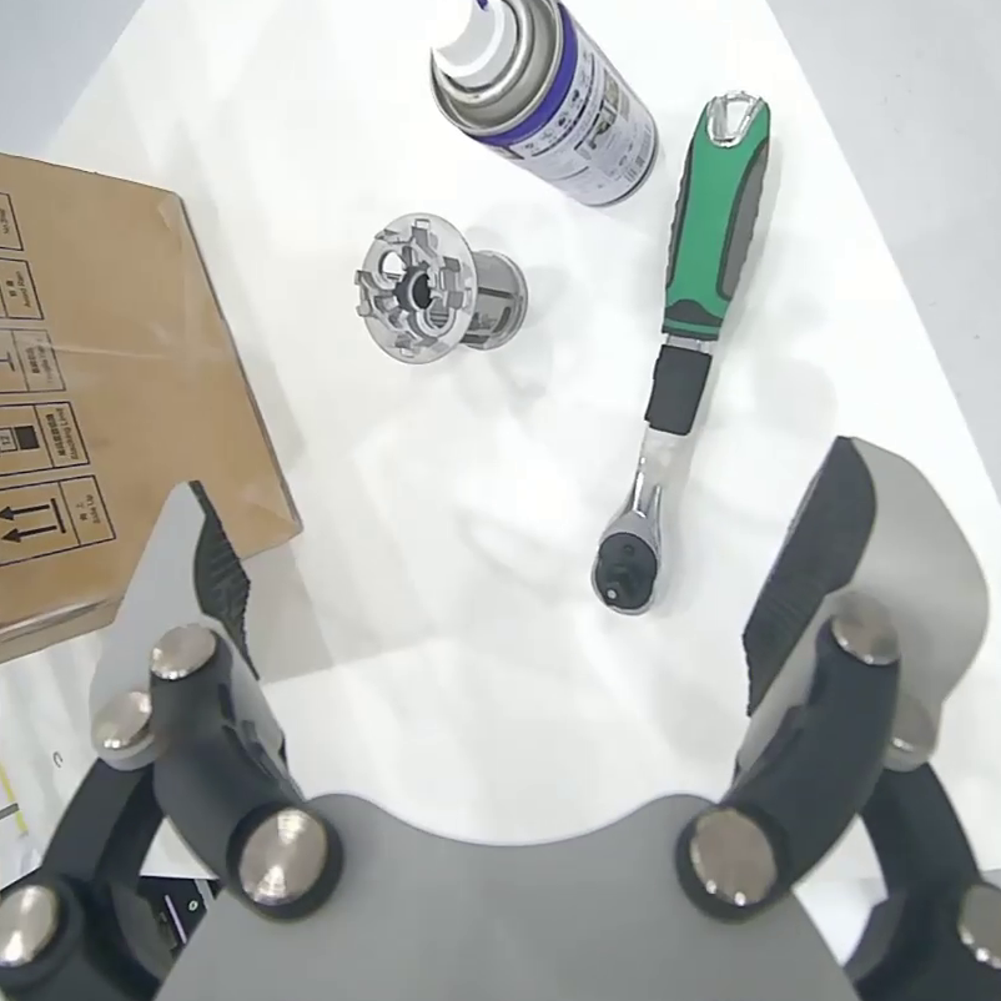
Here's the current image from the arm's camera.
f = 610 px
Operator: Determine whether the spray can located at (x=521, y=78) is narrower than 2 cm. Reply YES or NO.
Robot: NO.
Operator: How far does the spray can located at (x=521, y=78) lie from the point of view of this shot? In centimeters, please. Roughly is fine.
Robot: 16 cm.
